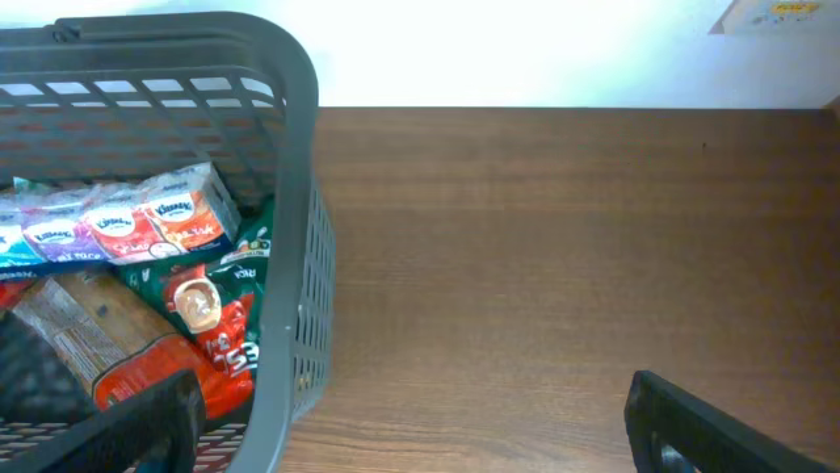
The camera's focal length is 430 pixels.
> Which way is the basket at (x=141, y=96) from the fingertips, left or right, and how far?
Left by 215 mm.
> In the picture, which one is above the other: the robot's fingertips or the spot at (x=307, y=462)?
The robot's fingertips.
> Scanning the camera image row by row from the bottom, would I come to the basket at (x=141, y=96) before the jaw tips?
No.
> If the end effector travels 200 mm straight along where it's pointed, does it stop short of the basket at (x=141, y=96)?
Yes.
